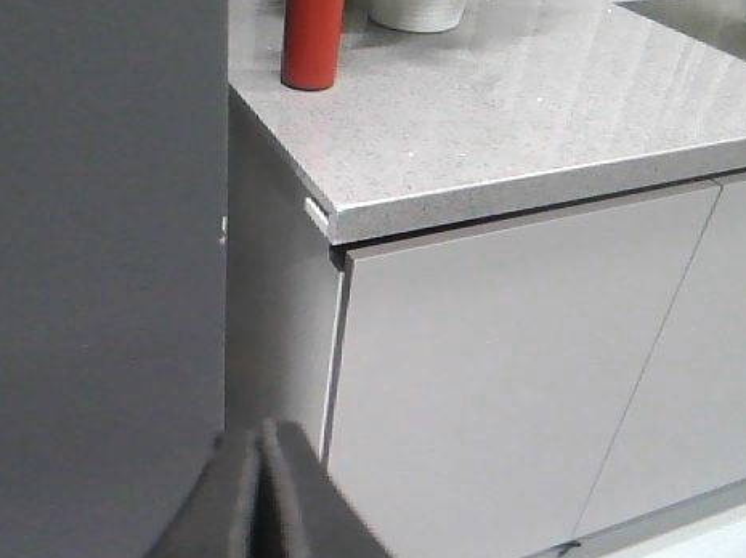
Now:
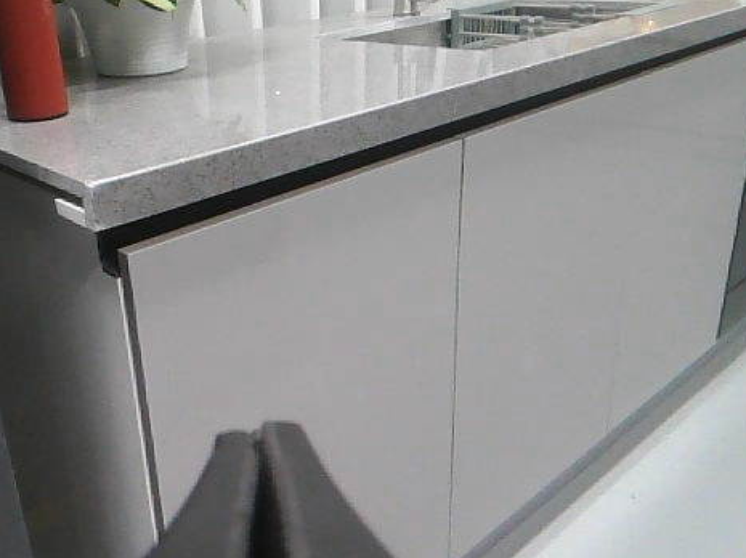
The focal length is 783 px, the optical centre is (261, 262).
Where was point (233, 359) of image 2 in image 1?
[422, 353]
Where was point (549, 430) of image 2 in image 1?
[717, 452]
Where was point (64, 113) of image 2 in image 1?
[330, 85]
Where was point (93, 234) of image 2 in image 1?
[330, 244]
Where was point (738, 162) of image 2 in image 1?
out of view
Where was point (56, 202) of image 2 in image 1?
[305, 200]
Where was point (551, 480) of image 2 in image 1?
[702, 493]
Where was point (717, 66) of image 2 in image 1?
out of view
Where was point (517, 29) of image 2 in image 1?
out of view
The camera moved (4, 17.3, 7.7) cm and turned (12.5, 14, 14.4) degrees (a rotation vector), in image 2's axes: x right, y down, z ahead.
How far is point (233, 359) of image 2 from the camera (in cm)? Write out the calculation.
Match in image 1: (422, 353)
Lens distortion: small
Corrected for the turn = (422, 353) rotated by (-12.5, -14, -14.4) degrees = (272, 507)
Disparity in y = 507 - 359 = 148 px
Pixels from centre = 507 - 262 = 245 px
Depth = (focal length × move down - pixels from centre × move ahead) / disparity = (783 × 17.3 - 245 × 7.7) / 148 = (13545.9 - 1886.5) / 148 = 11659.4 / 148 = 78.8 cm
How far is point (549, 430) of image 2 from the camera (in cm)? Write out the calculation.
Match in image 1: (717, 452)
Lens distortion: small
Corrected for the turn = (717, 452) rotated by (-12.5, -14, -14.4) degrees = (559, 517)
Disparity in y = 517 - 430 = 87 px
Pixels from centre = 517 - 262 = 255 px
Depth = (focal length × move down - pixels from centre × move ahead) / disparity = (783 × 17.3 - 255 × 7.7) / 87 = (13545.9 - 1963.5) / 87 = 11582.4 / 87 = 133.1 cm
